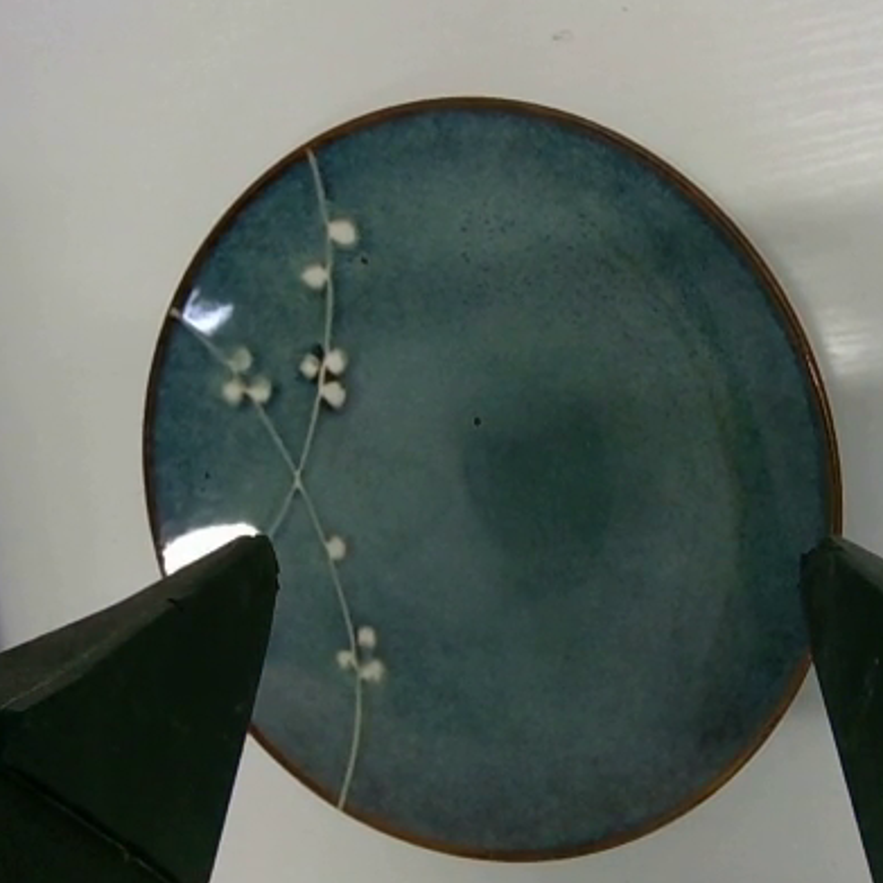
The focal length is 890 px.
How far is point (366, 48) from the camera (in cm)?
26.9
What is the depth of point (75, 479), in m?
0.328
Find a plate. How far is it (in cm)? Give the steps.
Position in the image: (477, 357)
Endpoints: (318, 141), (681, 814)
Apparent span = sqrt((681 - 318)^2 + (814 - 141)^2) = 765 px
True span: about 20.8 cm
Distance = focal length * true span / apparent span = 890 * 20.8 / 765 = 24.2 cm
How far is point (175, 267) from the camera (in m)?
0.302
